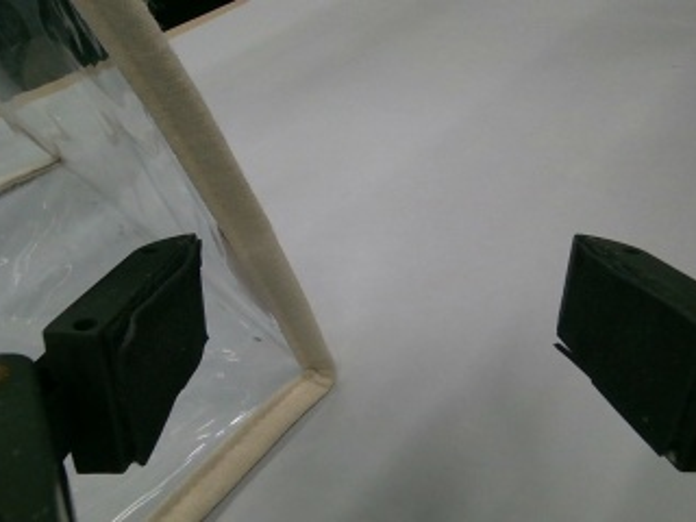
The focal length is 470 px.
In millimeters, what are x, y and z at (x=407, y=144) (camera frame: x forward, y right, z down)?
(250, 32, -62)

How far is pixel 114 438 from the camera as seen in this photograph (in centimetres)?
7.0

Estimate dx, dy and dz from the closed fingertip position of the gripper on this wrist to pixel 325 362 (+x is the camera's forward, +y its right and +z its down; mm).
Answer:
(43, -18, 31)

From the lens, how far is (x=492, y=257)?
186 millimetres

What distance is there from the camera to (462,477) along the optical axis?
130mm

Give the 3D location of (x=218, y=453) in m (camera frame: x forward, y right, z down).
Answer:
(0.144, -0.040, 0.059)

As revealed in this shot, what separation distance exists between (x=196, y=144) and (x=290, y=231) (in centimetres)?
11.8

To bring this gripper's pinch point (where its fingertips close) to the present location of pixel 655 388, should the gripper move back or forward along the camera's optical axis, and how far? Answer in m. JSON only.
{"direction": "back", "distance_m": 0.037}

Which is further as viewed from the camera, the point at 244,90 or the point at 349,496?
the point at 244,90

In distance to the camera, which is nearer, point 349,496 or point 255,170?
point 349,496

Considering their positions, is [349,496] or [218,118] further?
[218,118]

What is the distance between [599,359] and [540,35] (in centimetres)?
30.4

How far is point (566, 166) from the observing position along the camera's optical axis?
0.218 m

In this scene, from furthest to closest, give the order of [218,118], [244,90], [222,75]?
[222,75], [244,90], [218,118]

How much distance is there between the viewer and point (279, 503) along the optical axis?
0.132 meters

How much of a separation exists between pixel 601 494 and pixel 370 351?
0.077 metres

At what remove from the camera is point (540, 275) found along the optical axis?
0.176 metres

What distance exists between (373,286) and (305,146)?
113 mm

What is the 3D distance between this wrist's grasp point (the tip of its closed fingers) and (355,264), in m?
0.083

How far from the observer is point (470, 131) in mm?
250

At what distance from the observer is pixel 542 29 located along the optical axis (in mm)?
329

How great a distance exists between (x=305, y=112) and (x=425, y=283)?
0.526 feet

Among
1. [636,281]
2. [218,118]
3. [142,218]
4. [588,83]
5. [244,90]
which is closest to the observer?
[636,281]

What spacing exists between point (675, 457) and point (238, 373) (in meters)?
0.129

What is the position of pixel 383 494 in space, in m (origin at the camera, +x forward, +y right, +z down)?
(0.130, 0.010, 0.065)

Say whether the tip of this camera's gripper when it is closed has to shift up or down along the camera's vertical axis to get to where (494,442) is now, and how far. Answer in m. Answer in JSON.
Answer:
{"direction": "down", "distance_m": 0.050}

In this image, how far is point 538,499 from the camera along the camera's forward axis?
0.123 m
